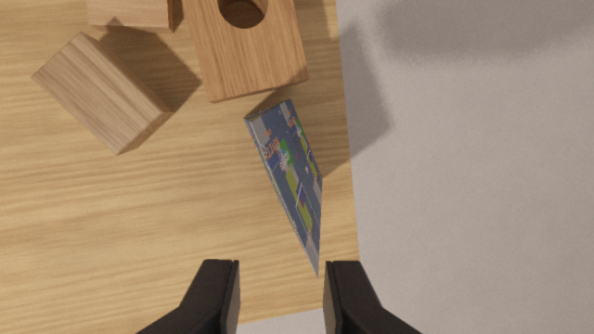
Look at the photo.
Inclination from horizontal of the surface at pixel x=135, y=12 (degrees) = 0
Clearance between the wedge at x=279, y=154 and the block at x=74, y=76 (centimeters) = 5
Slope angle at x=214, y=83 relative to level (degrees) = 0
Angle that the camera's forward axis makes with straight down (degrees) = 13
